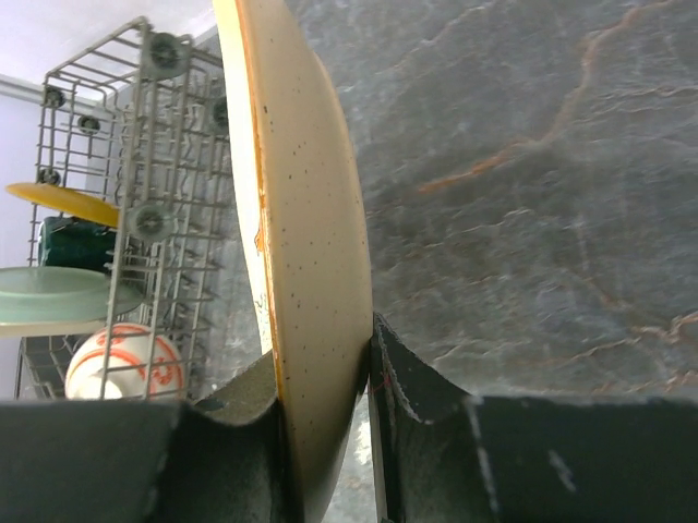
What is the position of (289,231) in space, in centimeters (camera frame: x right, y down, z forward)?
(-1.0, -0.5, 7.5)

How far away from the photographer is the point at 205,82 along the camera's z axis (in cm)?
44.3

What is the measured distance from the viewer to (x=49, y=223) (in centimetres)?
55.6

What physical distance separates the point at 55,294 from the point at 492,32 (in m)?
0.47

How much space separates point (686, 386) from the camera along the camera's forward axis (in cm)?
15.1

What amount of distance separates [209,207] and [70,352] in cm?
48.7

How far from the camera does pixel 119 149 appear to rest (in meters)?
0.66

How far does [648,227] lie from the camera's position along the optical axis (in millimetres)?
162

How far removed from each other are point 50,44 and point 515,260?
0.71m

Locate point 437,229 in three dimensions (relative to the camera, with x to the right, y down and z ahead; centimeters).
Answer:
(4.9, -1.8, 23.0)

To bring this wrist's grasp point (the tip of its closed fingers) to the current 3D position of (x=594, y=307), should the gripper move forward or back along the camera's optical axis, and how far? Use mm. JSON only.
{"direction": "forward", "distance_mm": 24}

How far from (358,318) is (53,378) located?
2.353 feet

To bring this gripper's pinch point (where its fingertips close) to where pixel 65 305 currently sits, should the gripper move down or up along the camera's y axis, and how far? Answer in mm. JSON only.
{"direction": "down", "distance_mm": 24}

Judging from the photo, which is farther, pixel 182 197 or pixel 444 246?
pixel 182 197

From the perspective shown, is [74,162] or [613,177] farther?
[74,162]

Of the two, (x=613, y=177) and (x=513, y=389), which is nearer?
(x=613, y=177)

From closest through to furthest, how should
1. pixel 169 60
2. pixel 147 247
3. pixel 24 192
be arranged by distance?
1. pixel 169 60
2. pixel 24 192
3. pixel 147 247

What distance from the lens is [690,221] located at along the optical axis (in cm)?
15.2

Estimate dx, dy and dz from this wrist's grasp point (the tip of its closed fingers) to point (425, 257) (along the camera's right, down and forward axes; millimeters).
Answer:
(45, -23, 86)

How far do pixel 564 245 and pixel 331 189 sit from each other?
0.13 m

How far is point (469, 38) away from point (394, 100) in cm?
5.4

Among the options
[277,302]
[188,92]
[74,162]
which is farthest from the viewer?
[74,162]

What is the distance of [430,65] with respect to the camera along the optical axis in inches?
9.45

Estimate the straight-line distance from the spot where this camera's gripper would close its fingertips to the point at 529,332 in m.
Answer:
0.10

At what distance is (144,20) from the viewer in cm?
31.2

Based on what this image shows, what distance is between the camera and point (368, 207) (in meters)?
0.27

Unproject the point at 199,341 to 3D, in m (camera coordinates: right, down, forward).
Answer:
(-0.149, 0.080, 0.428)
